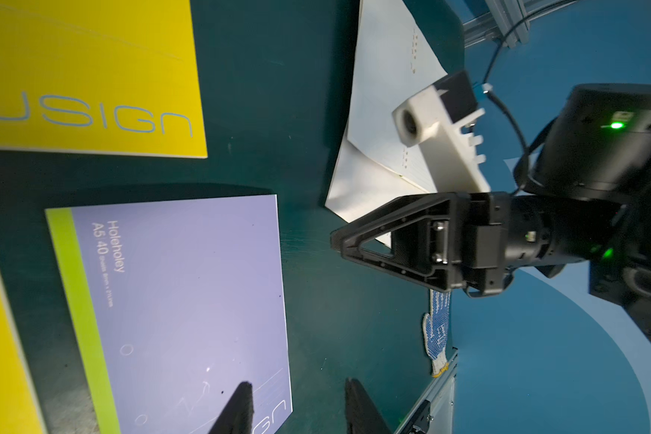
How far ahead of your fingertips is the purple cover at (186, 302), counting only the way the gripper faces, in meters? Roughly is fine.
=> 0.08 m
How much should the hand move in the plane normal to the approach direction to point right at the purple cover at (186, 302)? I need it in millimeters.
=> 81 mm to the left, then 31 mm down
